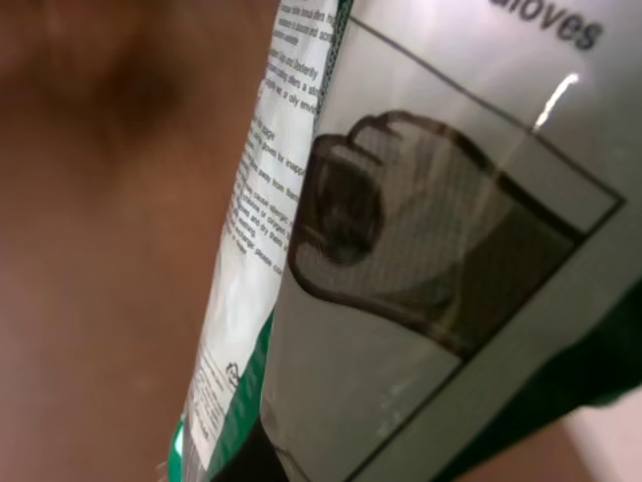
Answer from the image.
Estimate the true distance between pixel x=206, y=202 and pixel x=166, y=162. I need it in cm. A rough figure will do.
The estimated distance from pixel x=166, y=162 to pixel x=206, y=202 is 5 cm.
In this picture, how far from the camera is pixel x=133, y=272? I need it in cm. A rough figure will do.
From the look of it, pixel x=133, y=272 is 35 cm from the camera.
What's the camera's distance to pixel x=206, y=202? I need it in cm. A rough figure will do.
The scene depth at pixel x=206, y=202 is 40 cm.
